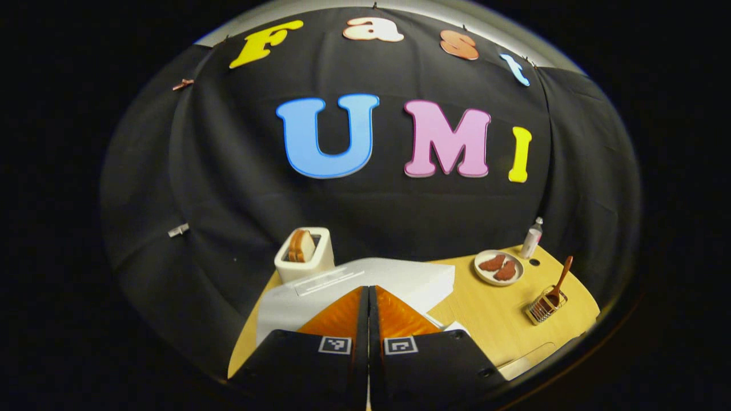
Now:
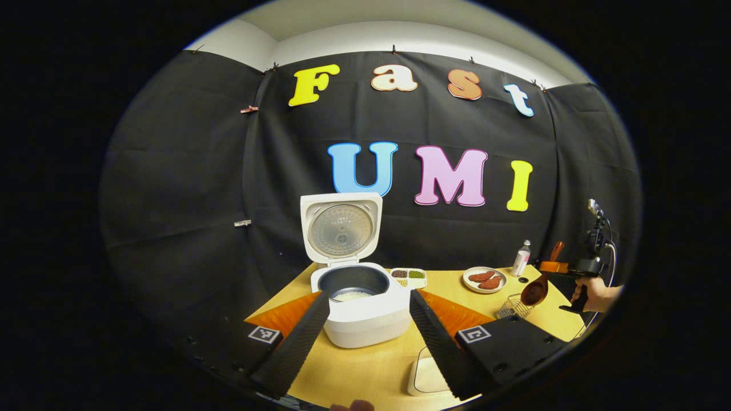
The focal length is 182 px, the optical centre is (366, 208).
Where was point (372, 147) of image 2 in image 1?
[342, 101]
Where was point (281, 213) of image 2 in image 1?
[221, 206]
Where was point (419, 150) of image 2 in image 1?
[409, 106]
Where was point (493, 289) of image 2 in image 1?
[510, 279]
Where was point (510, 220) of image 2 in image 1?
[511, 193]
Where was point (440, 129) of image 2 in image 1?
[434, 83]
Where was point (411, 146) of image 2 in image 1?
[398, 101]
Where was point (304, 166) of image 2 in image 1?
[245, 138]
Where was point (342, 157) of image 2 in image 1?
[297, 117]
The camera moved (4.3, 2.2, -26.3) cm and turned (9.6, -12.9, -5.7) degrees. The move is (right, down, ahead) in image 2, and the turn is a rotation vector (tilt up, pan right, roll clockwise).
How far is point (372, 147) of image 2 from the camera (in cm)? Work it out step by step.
Match in image 1: (342, 101)
Lens distortion: too large to triangulate
Estimated depth ~ 80.0 cm
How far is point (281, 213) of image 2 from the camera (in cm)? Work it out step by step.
Match in image 1: (221, 206)
Lens distortion: too large to triangulate
Estimated depth ~ 92.0 cm
